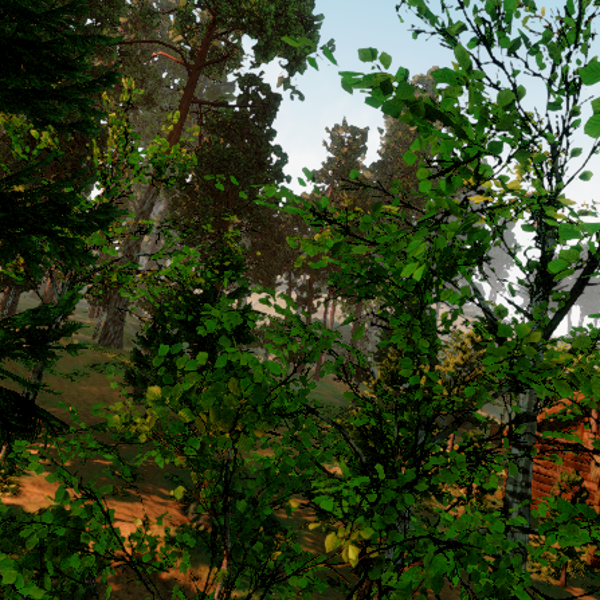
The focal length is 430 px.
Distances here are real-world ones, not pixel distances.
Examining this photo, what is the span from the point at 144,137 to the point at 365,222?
72.9m

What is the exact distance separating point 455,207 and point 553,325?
17.2 ft

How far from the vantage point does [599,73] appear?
5421mm

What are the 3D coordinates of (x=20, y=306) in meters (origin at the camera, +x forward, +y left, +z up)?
(54.00, 36.29, -0.69)

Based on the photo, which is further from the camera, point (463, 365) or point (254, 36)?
point (254, 36)

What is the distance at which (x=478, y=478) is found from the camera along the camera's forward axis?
7.37 metres

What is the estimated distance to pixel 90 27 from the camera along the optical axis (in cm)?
3277

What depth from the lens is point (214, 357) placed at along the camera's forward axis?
17.9m

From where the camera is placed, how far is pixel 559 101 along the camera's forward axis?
8.44 meters

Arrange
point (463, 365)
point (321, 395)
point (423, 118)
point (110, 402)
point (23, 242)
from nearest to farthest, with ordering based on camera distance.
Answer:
point (423, 118) → point (23, 242) → point (110, 402) → point (463, 365) → point (321, 395)

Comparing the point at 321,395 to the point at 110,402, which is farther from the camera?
the point at 321,395

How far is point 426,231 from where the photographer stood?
11.3 ft

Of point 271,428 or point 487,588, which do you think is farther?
point 271,428

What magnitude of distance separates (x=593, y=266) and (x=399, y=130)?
6297 cm

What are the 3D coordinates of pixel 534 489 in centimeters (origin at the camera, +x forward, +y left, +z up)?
(2247, -1146, -916)

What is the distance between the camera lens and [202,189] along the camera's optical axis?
133ft

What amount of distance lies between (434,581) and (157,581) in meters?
8.07

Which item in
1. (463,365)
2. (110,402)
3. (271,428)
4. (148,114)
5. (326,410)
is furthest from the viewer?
(148,114)

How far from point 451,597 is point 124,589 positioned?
365 inches

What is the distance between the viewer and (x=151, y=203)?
3539cm

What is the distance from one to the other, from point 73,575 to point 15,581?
6.42 ft

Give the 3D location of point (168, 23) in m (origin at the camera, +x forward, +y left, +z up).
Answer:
(69.52, 22.69, 47.72)

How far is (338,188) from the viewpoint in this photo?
60726mm
